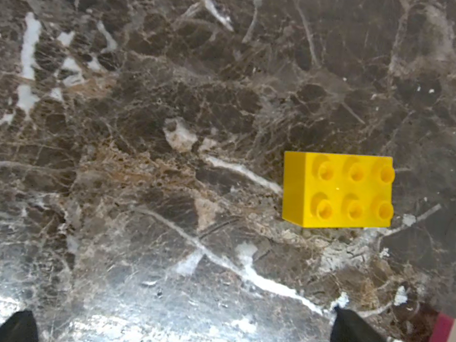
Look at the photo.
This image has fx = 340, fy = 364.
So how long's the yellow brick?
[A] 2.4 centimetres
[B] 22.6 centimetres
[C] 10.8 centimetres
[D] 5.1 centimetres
D

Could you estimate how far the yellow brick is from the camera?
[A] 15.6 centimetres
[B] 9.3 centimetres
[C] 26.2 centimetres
A

